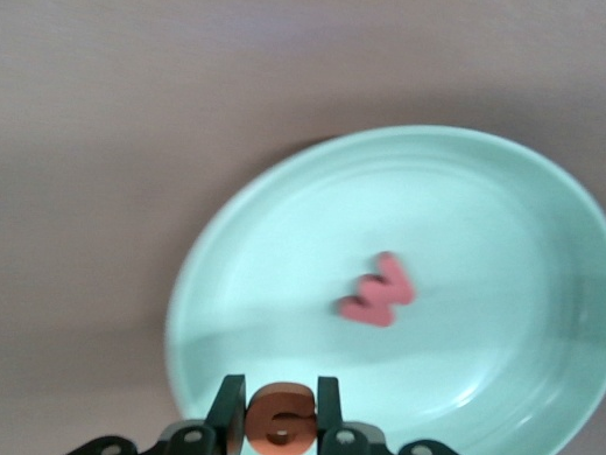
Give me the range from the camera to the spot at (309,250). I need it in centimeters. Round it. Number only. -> 20
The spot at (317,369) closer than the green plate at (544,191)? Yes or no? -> No
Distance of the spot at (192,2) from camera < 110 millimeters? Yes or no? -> No
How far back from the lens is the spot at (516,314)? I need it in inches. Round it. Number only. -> 8
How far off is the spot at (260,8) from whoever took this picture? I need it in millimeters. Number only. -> 175
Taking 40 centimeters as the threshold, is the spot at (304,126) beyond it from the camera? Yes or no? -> No
